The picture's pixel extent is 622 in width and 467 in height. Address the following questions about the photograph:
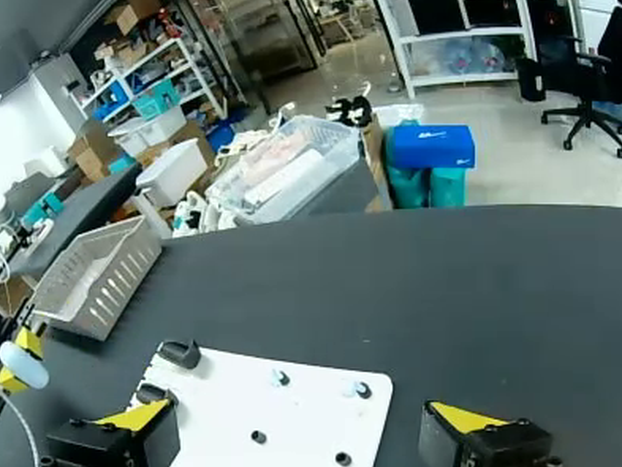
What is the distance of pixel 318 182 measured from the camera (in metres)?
0.776

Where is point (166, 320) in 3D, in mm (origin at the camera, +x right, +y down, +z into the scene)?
(-208, 121, 438)

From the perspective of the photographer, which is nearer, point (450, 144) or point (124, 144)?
point (450, 144)

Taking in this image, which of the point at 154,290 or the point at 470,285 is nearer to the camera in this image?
the point at 470,285

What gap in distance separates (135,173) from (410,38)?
2415 mm

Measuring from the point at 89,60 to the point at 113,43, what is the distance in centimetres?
125.9

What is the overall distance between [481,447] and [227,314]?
0.375 metres

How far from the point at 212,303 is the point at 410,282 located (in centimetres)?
25.7

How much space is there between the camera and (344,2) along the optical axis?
4.858 meters

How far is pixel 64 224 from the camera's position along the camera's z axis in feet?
4.461

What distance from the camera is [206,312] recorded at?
0.416 meters

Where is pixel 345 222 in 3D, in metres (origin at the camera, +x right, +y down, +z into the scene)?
(0.047, -0.015, 0.450)

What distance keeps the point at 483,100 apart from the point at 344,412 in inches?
112.42

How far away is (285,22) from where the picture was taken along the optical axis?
4.736 metres

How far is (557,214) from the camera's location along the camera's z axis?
32.3 centimetres

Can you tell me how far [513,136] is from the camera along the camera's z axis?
1853 mm

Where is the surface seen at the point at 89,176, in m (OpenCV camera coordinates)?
(-2.422, -0.724, 3.083)

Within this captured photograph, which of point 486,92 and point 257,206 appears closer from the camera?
point 257,206

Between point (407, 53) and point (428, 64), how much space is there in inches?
8.27

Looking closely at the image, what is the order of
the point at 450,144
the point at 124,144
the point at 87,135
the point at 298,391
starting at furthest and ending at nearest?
the point at 87,135
the point at 124,144
the point at 450,144
the point at 298,391

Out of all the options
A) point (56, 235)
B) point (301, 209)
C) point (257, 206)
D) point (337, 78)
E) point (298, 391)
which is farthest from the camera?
point (337, 78)

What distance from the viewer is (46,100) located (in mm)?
3500

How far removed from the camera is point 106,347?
0.448m
